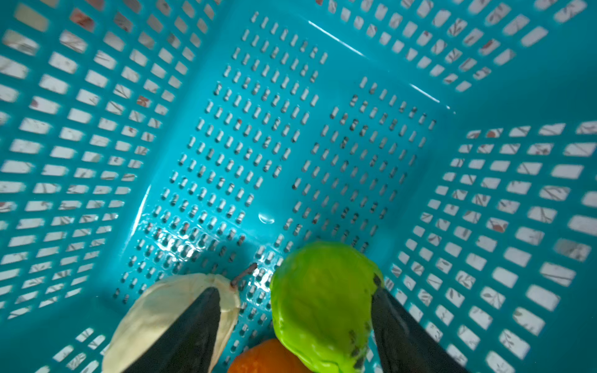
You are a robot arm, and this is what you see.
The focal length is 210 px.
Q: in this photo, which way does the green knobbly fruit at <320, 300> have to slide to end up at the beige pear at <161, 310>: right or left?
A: Left.
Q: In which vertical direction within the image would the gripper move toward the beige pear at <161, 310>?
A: Down.
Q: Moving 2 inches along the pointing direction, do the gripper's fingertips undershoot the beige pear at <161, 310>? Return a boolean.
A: False
